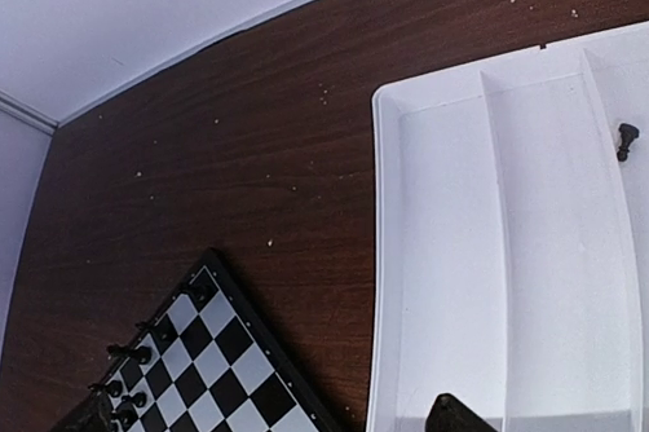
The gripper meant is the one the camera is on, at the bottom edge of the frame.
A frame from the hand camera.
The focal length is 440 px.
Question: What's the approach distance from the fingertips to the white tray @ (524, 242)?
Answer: Around 15.6 cm to go.

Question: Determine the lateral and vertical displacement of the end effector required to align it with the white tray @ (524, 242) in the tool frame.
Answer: You'd move 17.0 cm right and 4.5 cm down.

